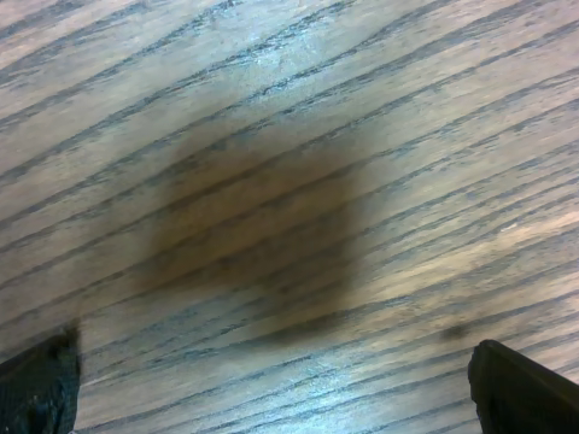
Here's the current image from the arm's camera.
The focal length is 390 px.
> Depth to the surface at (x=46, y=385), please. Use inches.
Approx. 3.1 inches
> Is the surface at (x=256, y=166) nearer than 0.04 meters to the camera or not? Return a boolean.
False
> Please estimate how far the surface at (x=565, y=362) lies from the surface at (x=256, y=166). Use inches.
Approx. 4.1 inches
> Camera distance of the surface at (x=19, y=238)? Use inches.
Approx. 3.7 inches
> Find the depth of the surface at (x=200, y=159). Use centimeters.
Approx. 9.4 centimeters
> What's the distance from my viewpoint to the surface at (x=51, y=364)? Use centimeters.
Approx. 8.1 centimeters
